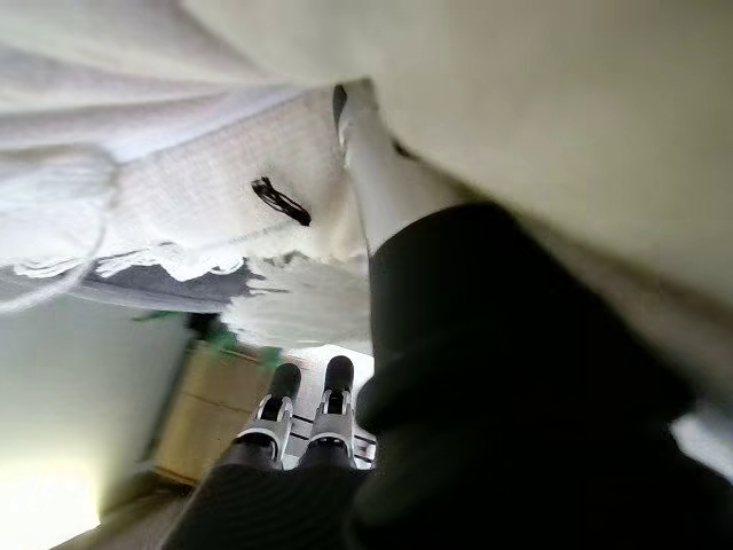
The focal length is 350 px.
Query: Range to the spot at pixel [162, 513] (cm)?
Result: Approximately 114.6 cm.
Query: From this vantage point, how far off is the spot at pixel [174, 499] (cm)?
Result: Approximately 117.3 cm.
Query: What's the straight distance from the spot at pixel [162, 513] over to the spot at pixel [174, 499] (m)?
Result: Approximately 0.051 m.
